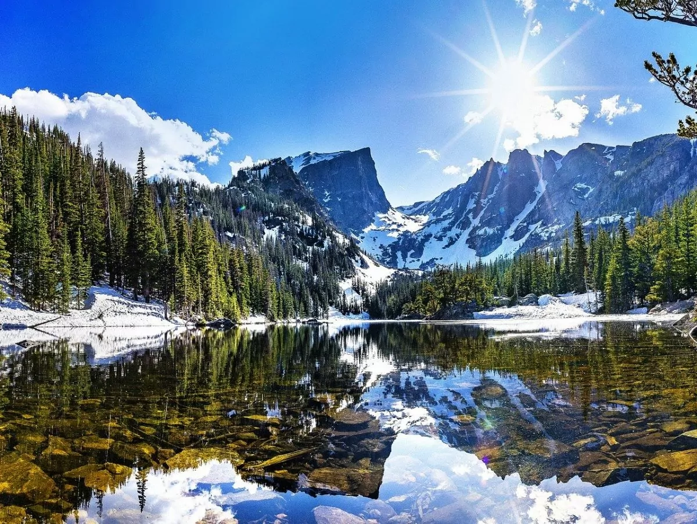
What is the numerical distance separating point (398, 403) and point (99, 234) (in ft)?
254

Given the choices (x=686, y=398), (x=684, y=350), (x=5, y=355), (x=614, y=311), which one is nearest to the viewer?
(x=686, y=398)

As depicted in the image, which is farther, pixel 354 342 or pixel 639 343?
pixel 354 342

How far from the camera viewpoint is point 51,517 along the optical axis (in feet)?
16.2

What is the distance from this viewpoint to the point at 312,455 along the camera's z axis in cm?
753

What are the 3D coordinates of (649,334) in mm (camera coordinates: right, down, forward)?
(23154, 5537, 29047)

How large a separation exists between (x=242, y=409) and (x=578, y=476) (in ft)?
27.6

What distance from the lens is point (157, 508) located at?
213 inches

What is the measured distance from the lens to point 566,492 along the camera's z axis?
18.8ft

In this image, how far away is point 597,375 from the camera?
13984 mm

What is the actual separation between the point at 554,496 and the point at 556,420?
3.95m

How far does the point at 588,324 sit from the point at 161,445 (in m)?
58.8

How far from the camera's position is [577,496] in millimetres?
5582

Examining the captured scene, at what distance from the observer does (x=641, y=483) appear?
5.68m

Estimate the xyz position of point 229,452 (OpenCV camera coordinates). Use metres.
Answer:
(-2.40, 3.83, 7.62)

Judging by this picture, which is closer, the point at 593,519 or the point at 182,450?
the point at 593,519

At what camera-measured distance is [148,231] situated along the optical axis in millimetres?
70375

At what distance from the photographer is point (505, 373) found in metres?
16.0

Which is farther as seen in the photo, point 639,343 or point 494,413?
point 639,343

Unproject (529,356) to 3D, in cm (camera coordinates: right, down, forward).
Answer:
(998, 519, 2084)

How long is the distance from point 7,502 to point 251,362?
57.3 ft

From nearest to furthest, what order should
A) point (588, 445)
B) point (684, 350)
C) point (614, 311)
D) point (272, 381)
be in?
point (588, 445) < point (272, 381) < point (684, 350) < point (614, 311)

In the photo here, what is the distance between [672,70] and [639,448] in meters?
12.7
